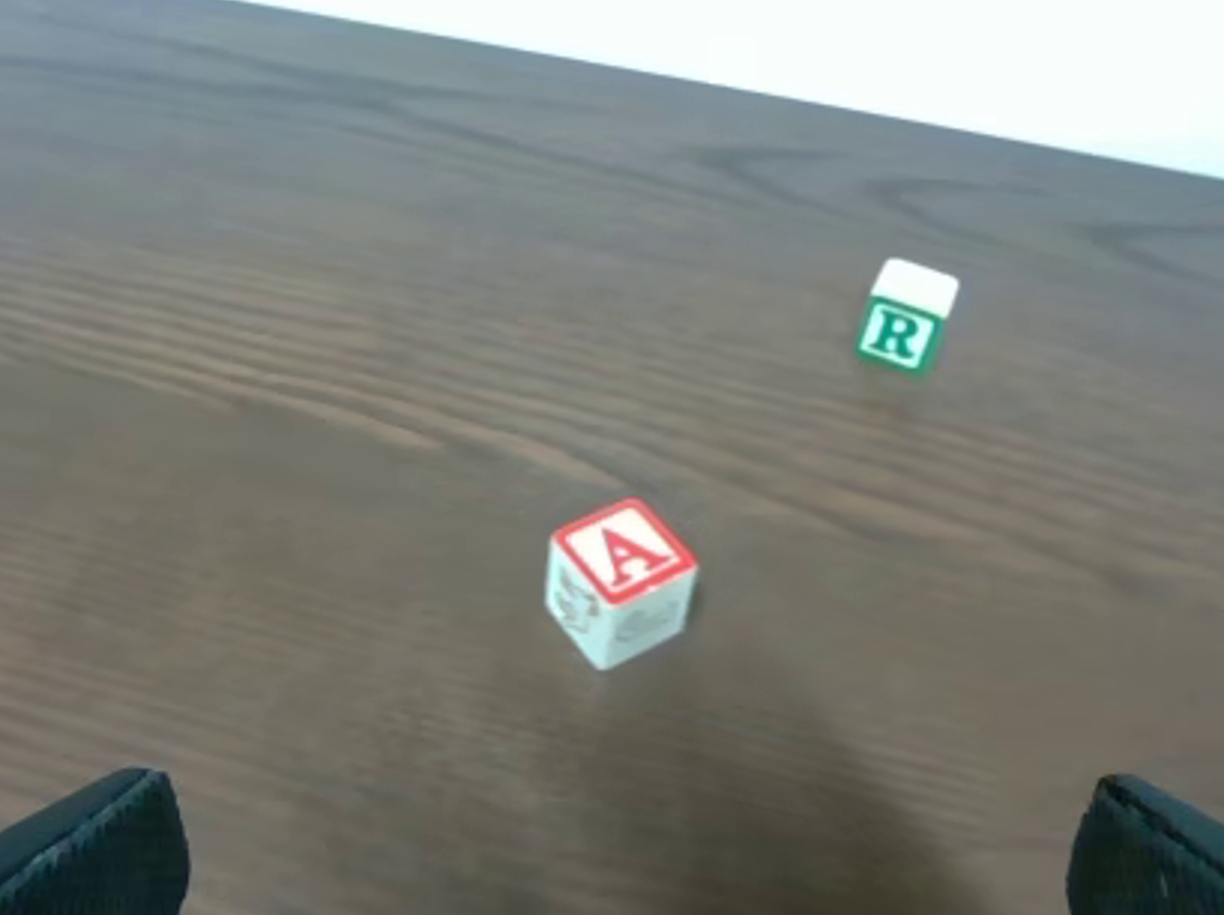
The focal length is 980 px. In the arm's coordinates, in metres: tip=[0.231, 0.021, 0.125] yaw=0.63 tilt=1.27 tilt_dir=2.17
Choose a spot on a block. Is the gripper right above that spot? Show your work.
Block: pixel (623, 566)
Spot straight below the gripper: below the picture
Error right in the picture ~ 0.014 m
Error up in the picture ~ 0.127 m
Picture right, in the arm's axes = (cos(yaw), sin(yaw)) = (cos(0.63), sin(0.63)) = (0.808, 0.589)
Picture up, in the arm's axes = (-sin(yaw), cos(yaw)) = (-0.589, 0.808)
Move = error right * picture right + error up * picture up = 0.014 * (0.808, 0.589) + 0.127 * (-0.589, 0.808) = (-0.063, 0.111) m
Goal = tip + move = (0.231, 0.021) + (-0.063, 0.111) = (0.168, 0.132) m
Length of the move = sqrt((-0.063)**2 + 0.111**2) = 0.128 m
Lined up (within 0.02 m)? 0.128 >= 0.02, so no
